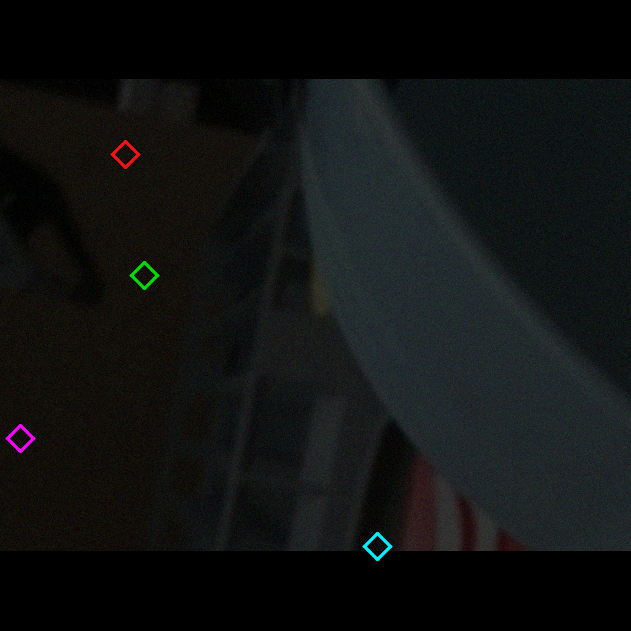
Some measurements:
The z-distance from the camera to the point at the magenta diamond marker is 1034 millimeters.
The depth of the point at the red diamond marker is 1113 millimeters.
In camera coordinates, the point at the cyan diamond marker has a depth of 503 millimeters.
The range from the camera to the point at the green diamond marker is 1092 millimeters.
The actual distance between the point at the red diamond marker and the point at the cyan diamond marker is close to 714 millimeters.
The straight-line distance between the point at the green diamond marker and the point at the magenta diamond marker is 215 millimeters.
